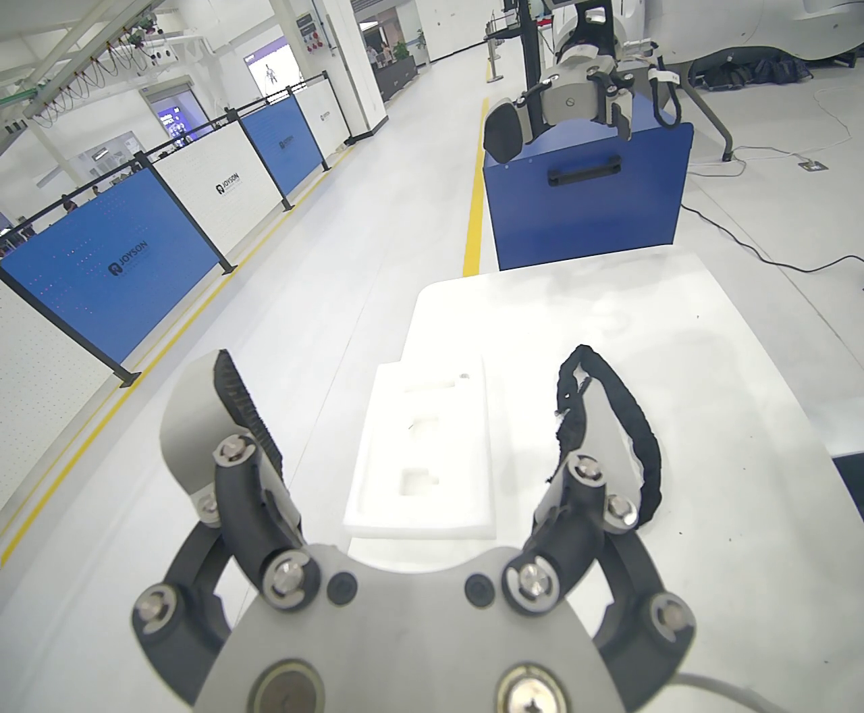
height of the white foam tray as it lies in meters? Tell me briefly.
Its top is 0.045 m up.

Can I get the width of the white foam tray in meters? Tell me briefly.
I'd say 0.195 m.

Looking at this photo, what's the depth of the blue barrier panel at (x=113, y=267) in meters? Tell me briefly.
Around 2.495 m.

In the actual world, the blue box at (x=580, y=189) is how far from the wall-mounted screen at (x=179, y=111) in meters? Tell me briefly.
Around 7.185 m.

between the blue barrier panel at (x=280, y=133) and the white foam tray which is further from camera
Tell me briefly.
The blue barrier panel is more distant.

